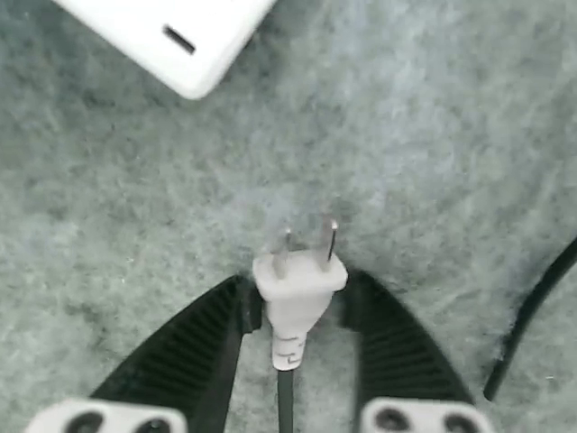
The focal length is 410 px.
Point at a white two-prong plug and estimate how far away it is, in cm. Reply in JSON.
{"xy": [297, 281], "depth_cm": 10.7}
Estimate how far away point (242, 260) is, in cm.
11.8
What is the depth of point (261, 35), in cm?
9.3
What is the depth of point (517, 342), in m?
0.13
